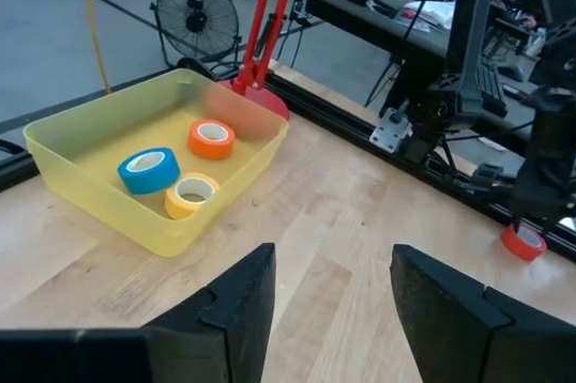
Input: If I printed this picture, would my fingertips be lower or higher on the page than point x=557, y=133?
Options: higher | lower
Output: lower
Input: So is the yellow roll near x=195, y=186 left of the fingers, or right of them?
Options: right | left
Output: left
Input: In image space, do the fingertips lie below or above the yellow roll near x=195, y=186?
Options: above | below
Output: below
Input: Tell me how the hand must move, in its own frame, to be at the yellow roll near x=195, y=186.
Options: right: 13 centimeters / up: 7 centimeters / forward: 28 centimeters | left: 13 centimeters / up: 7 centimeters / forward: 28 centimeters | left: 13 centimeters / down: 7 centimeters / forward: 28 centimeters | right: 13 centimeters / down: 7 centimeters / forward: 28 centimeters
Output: left: 13 centimeters / down: 7 centimeters / forward: 28 centimeters
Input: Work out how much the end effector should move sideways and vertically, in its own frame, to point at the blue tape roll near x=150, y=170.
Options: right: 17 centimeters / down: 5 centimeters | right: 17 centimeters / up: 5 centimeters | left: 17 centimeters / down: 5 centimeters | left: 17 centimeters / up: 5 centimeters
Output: left: 17 centimeters / down: 5 centimeters
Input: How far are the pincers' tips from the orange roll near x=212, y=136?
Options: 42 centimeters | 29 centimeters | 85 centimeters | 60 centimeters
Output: 42 centimeters
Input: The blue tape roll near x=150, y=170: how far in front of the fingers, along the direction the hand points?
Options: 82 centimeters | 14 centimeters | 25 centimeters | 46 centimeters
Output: 25 centimeters
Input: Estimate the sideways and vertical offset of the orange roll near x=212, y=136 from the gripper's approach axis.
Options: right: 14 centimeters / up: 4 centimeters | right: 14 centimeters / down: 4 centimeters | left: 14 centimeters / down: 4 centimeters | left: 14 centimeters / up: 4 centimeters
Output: left: 14 centimeters / down: 4 centimeters
